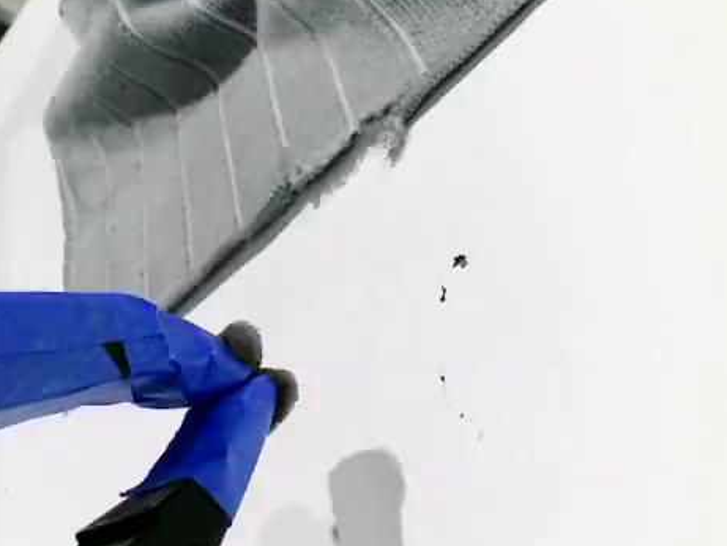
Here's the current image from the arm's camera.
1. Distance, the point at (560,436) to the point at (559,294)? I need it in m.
approx. 0.029 metres
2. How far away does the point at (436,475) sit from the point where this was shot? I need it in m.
approx. 0.143 metres
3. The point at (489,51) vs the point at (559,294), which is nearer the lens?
the point at (559,294)
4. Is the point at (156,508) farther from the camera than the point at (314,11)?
no
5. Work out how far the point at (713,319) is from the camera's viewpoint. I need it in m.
approx. 0.121 metres
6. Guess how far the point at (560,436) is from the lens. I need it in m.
approx. 0.130 metres
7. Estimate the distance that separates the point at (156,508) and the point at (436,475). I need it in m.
approx. 0.068 metres
